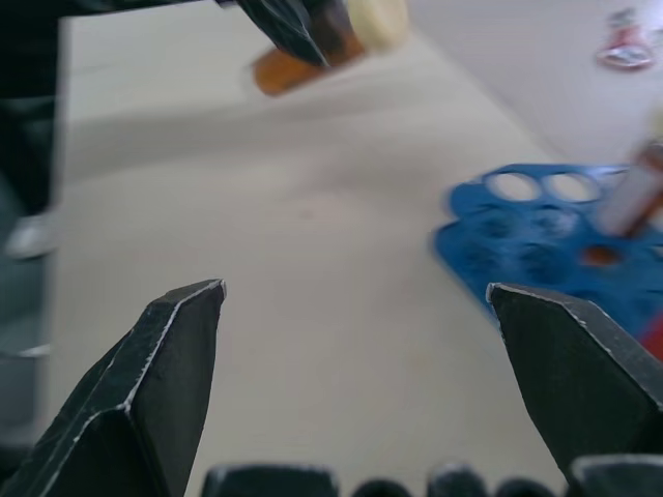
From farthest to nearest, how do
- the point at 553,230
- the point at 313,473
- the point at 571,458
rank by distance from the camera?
the point at 553,230 → the point at 571,458 → the point at 313,473

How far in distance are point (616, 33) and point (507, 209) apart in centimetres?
39.5

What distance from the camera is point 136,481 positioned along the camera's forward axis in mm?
61

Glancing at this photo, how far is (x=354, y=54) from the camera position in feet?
0.76

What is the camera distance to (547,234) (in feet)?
0.77

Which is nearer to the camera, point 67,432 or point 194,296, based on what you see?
point 67,432

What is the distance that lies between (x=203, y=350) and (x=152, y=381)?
0.02 m

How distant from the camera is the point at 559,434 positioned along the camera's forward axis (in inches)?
2.99

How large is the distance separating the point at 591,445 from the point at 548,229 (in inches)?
7.59

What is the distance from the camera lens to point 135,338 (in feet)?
0.22

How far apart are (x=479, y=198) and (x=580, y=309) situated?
0.620 feet

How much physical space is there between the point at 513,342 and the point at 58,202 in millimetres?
341

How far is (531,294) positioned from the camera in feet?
0.28

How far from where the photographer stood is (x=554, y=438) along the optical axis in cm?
7.7

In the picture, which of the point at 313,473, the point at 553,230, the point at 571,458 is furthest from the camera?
the point at 553,230

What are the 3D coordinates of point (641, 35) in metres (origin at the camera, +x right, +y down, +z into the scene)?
(0.365, -0.247, 0.471)

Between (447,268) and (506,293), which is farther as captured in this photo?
(447,268)

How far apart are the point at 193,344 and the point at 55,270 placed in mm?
250

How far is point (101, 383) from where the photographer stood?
60mm

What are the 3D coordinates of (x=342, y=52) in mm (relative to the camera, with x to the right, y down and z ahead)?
(9, -110, 229)

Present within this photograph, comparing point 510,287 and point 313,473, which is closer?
point 313,473

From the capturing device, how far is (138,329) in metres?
0.07

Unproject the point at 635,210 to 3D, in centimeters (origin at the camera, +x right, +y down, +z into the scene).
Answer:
(15.8, -1.9, 20.8)
